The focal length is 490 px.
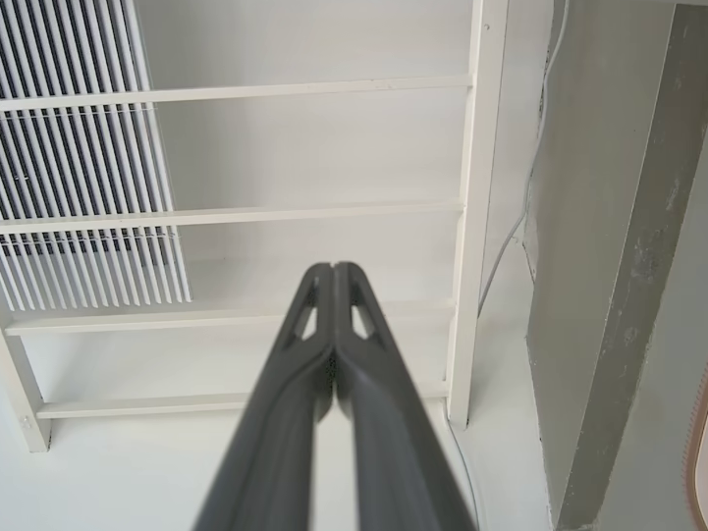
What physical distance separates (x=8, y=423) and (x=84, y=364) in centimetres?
20.7

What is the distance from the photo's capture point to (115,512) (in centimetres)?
94.0

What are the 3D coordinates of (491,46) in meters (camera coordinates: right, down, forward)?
(0.199, -0.317, 0.690)

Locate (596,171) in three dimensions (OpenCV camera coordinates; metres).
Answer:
(0.372, -0.146, 0.755)

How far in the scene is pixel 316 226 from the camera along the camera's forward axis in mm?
1055

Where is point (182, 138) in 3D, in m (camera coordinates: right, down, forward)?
(-0.355, -0.263, 0.962)

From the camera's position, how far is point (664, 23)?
1.890ft

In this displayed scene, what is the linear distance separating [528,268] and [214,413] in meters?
0.763

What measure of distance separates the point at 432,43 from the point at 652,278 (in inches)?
22.33

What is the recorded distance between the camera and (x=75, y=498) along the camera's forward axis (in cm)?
94.2

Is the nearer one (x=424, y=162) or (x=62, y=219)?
(x=62, y=219)

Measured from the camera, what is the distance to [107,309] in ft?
3.085

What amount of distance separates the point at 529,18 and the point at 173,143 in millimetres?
742

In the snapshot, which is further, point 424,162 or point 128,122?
point 424,162

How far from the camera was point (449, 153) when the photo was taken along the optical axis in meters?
1.023

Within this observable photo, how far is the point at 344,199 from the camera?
1.056 metres

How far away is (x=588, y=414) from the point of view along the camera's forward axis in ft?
2.746

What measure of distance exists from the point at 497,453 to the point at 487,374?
0.508 ft

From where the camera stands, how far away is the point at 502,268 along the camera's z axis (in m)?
1.120

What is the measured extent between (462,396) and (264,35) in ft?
2.630

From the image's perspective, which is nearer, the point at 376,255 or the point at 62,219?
the point at 62,219
